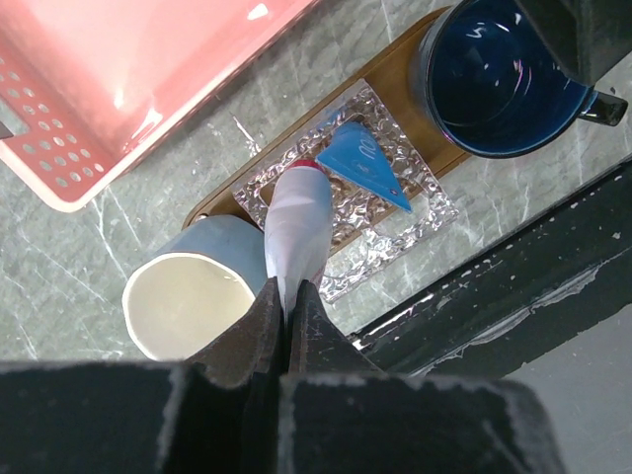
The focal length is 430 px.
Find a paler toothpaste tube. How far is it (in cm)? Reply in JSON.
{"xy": [297, 221], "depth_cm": 16.4}
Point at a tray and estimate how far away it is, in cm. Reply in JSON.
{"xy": [103, 69], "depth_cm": 33.4}
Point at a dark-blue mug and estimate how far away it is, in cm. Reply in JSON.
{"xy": [498, 98], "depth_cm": 29.7}
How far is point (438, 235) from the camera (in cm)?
37.0
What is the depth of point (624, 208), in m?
0.353
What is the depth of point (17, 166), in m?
0.280
